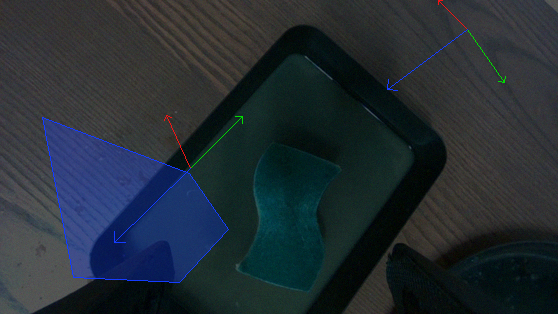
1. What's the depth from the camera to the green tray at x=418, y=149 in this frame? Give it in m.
0.287
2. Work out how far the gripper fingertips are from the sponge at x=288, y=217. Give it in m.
0.147
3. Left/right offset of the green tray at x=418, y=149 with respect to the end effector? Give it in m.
0.141 right
